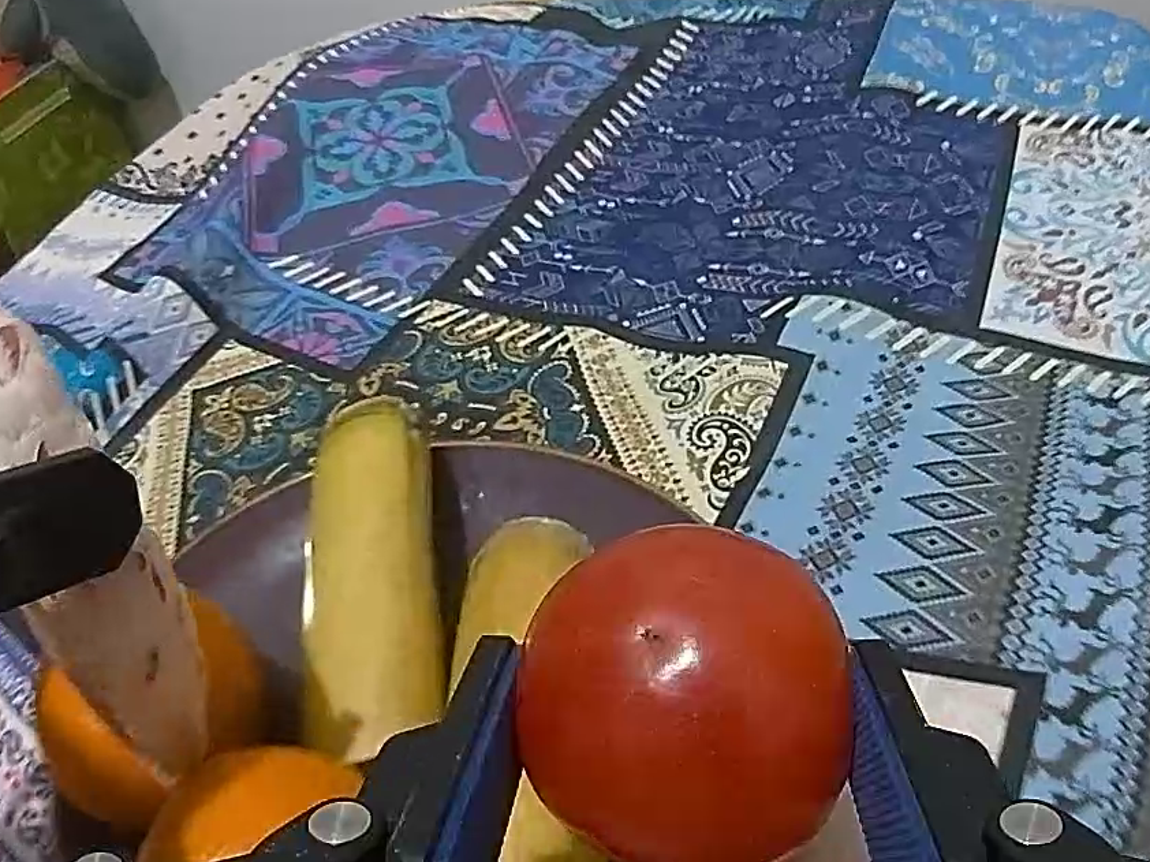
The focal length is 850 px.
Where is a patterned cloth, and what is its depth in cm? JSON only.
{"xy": [863, 277], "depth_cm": 30.4}
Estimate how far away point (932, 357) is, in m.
0.283
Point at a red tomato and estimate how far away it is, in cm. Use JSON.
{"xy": [682, 672], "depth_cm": 9.6}
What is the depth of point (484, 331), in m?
0.323
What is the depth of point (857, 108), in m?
0.372
